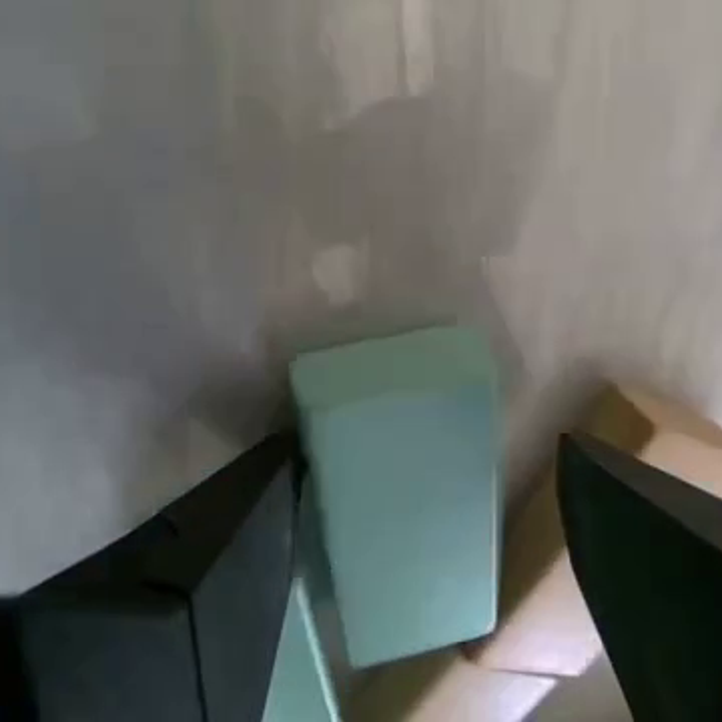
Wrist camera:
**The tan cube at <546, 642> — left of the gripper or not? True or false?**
false

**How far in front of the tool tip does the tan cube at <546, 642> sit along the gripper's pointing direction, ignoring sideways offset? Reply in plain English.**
Roughly 1.1 centimetres.

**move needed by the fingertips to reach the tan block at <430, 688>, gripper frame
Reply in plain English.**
0.4 centimetres to the right, 5.8 centimetres down and 1.0 centimetres forward in the gripper frame.

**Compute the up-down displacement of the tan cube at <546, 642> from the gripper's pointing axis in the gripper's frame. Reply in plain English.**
Should be 4.6 centimetres down.

